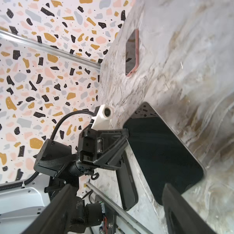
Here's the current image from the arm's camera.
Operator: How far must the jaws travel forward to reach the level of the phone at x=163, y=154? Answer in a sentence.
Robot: The axial distance from the jaws to the phone at x=163, y=154 is 7.3 cm.
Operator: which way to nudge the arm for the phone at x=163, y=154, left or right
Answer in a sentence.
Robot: Horizontally, the phone at x=163, y=154 is offset from the gripper to the right.
